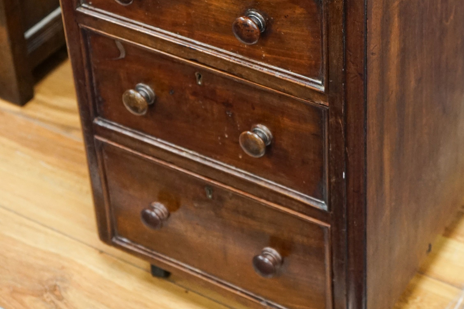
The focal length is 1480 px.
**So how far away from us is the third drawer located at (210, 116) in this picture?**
approx. 1.68 m

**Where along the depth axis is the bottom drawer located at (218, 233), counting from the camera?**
approx. 1.76 m

